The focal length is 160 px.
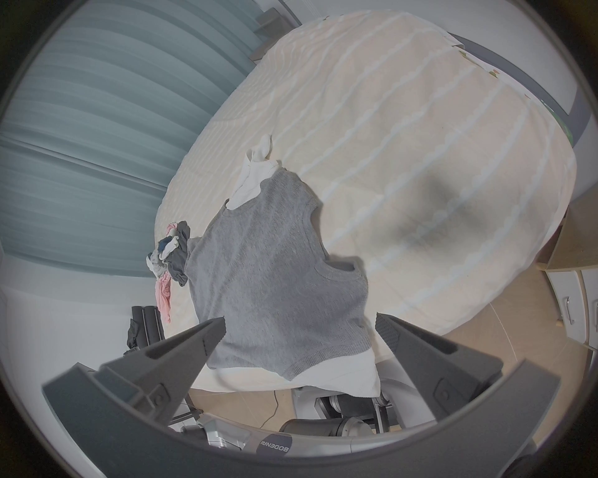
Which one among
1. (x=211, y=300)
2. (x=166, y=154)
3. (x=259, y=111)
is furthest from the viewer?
(x=166, y=154)

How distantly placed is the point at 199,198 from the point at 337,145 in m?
0.628

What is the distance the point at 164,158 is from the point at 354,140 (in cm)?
160.1

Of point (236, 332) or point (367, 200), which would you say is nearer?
point (367, 200)

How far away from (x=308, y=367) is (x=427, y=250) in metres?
0.271

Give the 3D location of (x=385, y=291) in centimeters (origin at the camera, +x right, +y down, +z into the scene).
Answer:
(13.1, 8.0, 21.9)

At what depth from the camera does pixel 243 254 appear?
14.73 inches

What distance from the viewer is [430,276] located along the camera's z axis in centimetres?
18.6

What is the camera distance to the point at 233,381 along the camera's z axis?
14.75 inches

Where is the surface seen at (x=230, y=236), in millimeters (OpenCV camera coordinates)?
(-189, -8, 423)

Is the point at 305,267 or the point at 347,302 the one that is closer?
the point at 347,302

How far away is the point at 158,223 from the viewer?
113.2 centimetres

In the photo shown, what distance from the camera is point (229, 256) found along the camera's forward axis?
40.7 cm

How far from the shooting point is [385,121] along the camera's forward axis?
23.3 cm

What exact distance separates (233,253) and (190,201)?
1.768 ft

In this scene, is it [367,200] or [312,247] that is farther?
[312,247]

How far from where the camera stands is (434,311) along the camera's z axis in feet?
0.586

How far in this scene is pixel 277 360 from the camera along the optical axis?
0.270 metres

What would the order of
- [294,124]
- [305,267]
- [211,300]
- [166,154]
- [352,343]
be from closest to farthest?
[352,343], [305,267], [294,124], [211,300], [166,154]

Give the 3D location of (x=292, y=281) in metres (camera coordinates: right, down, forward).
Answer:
(-0.012, 0.079, 0.292)

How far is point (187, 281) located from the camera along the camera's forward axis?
58.9 cm

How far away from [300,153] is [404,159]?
0.216m

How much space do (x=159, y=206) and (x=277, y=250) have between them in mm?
1776
